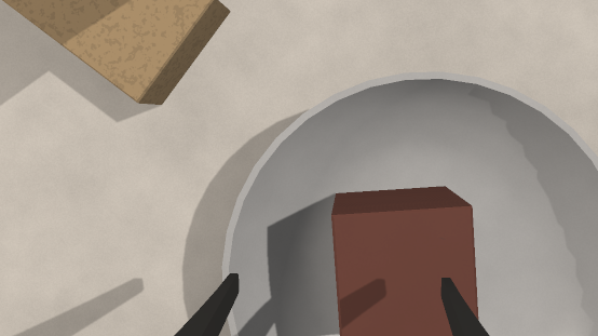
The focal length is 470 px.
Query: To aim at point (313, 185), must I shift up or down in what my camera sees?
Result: up
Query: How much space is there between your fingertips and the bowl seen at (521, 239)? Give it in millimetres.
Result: 116
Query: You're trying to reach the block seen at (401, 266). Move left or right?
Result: right
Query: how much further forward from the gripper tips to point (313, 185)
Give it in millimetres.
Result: 72
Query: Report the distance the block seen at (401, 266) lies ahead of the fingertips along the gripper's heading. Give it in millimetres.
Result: 22
